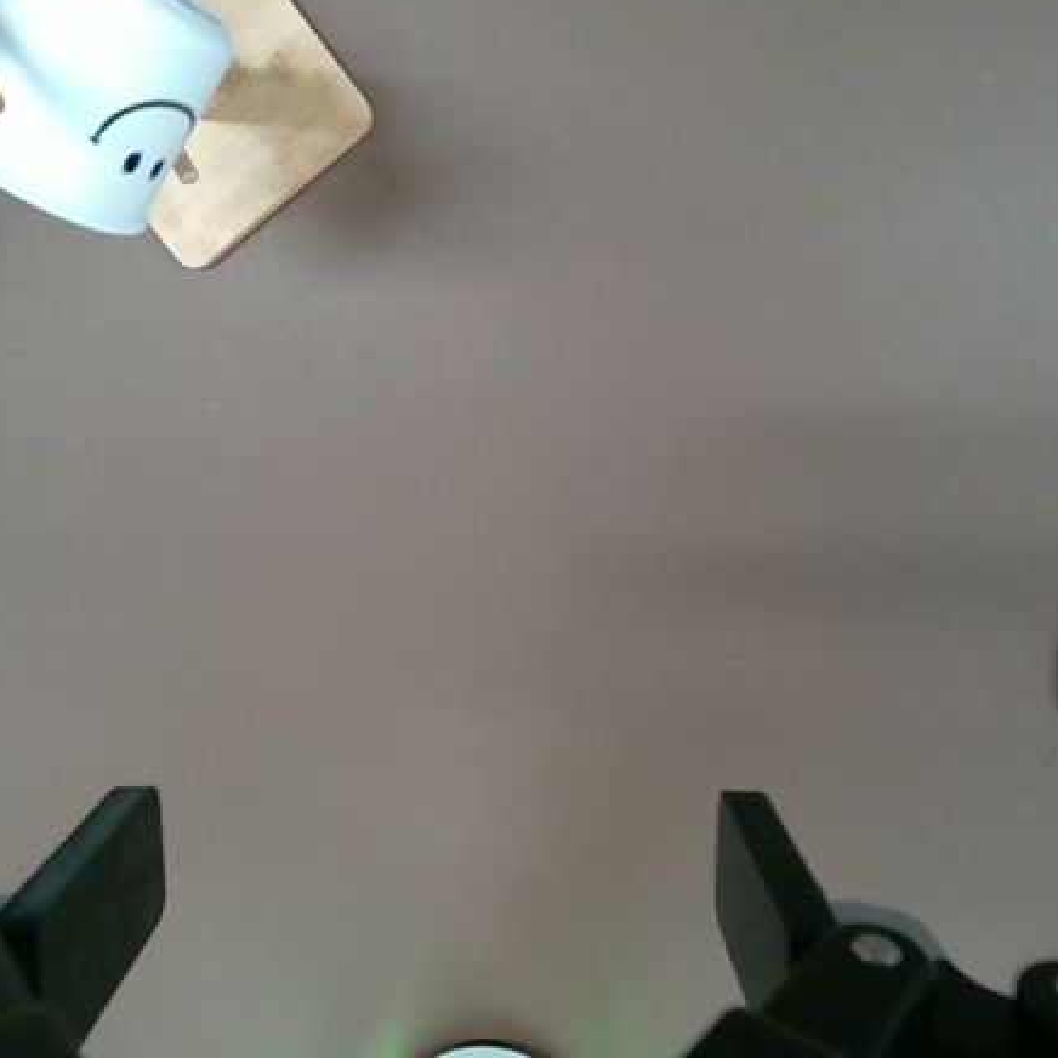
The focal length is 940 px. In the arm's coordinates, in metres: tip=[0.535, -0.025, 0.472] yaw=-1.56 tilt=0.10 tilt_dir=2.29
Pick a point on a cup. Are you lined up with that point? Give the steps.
Cup: pixel (107, 61)
Going straight down, the gripper lands at: (538, 470)
Offset right in the picture: about -0.131 m
Offset up in the picture: about 0.182 m
Picture right, in the arm's axes = (cos(yaw), sin(yaw)) = (cos(-1.56), sin(-1.56)) = (0.011, -1.000)
Picture up, in the arm's axes = (-sin(yaw), cos(yaw)) = (1.000, 0.011)
Move = offset right * picture right + offset up * picture up = -0.131 * (0.011, -1.000) + 0.182 * (1.000, 0.011) = (0.181, 0.133) m
Goal = tip + move = (0.535, -0.025) + (0.181, 0.133) = (0.716, 0.108) m
Distance to move = sqrt(0.181^2 + 0.133^2) = 0.225 m
Lined up (within 0.02 m)? 0.225 >= 0.02, so no
